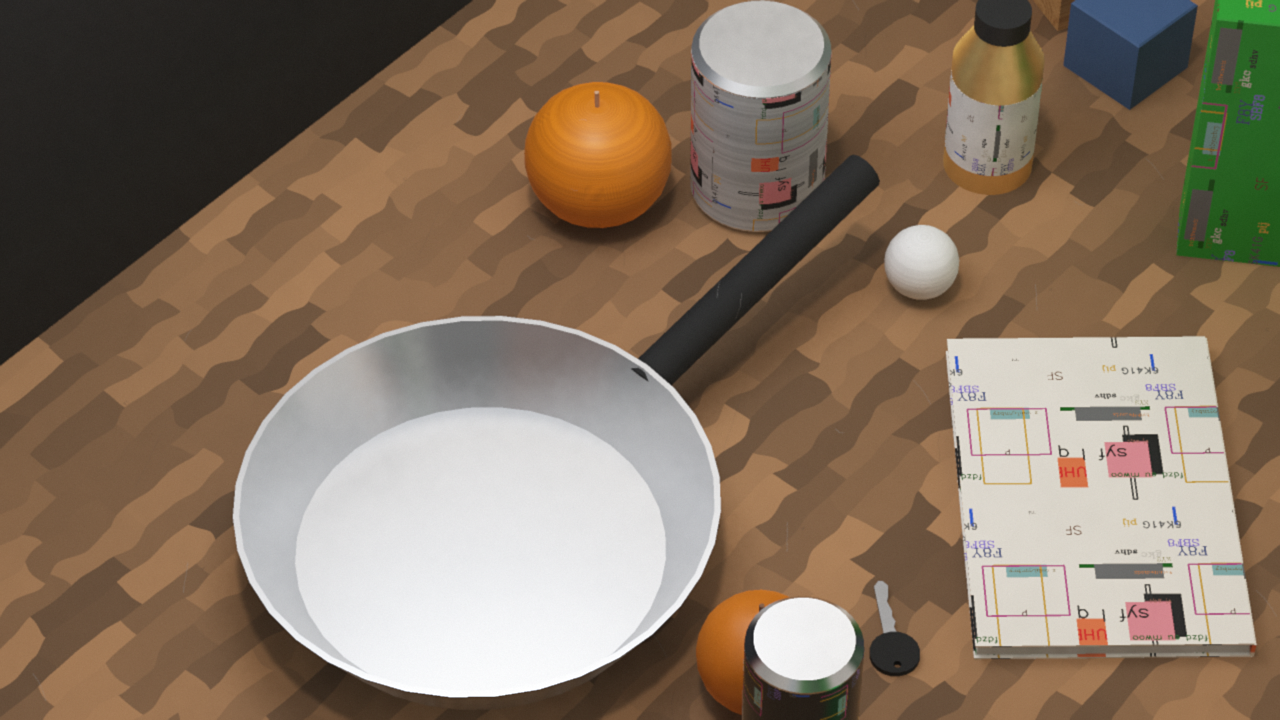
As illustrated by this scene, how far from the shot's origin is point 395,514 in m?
1.663

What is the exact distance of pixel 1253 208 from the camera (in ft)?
5.730

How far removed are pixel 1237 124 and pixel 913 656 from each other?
0.335m

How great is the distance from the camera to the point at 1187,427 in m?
1.689

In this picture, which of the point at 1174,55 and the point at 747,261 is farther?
the point at 1174,55

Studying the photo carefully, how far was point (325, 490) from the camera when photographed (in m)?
1.673

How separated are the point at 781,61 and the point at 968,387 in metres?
0.197

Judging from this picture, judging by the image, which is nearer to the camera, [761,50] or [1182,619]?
[1182,619]

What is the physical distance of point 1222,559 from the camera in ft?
5.357

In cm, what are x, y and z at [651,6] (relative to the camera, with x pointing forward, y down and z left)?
(191.6, -20.6, -0.7)

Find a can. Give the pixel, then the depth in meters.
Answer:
[758, 113], 1.723 meters

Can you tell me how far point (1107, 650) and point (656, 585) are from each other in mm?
224

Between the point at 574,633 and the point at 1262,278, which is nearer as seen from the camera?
the point at 574,633

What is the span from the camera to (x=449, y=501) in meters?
1.668

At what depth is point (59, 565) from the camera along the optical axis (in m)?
1.648

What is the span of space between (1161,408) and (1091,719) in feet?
0.638

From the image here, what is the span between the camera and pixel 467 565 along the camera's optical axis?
1.641 metres

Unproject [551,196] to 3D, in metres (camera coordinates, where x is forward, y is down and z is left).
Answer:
(1.764, -0.088, 0.047)

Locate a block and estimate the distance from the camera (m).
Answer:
(1129, 45), 1.825 m
